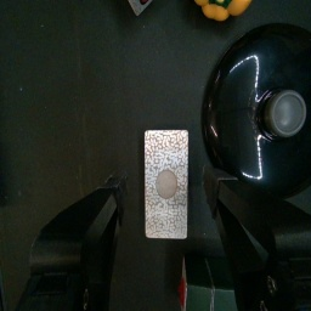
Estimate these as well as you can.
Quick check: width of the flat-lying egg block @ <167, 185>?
3.5 centimeters wide.
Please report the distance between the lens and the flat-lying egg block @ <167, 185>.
Around 16.8 centimeters.
